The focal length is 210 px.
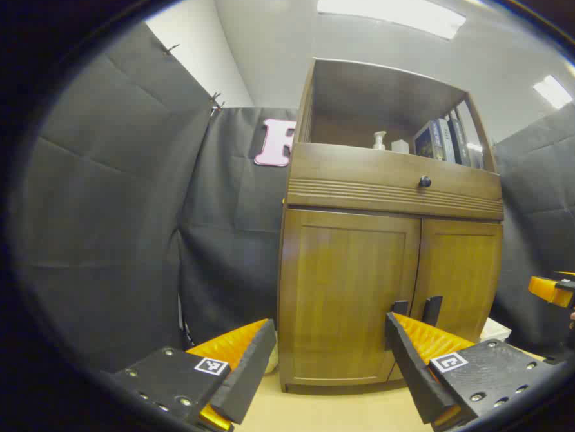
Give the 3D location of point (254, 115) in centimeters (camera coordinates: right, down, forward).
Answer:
(-24.7, -75.3, 122.1)

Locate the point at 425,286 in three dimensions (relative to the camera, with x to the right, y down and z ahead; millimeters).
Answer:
(296, 181, 356)

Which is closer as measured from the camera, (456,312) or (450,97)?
(456,312)

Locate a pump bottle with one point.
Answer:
[379,140]

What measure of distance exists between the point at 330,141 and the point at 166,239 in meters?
0.969

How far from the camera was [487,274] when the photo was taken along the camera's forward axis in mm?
324

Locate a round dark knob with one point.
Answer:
(425, 181)

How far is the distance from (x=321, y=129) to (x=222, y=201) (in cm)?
66.7

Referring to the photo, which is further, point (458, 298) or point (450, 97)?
point (450, 97)

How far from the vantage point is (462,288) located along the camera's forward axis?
13.27 inches

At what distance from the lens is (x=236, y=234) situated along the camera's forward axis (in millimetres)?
1067

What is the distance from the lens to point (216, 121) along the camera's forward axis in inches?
47.05

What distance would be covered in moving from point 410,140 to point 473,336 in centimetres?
96.6

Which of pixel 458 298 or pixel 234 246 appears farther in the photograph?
pixel 234 246

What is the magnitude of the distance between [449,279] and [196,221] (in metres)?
1.174

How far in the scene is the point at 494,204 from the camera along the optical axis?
345 millimetres

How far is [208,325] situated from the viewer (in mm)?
1032

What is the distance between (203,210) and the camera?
43.59 inches

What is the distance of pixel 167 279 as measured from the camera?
35.70 inches

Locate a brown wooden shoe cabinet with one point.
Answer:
(391,194)
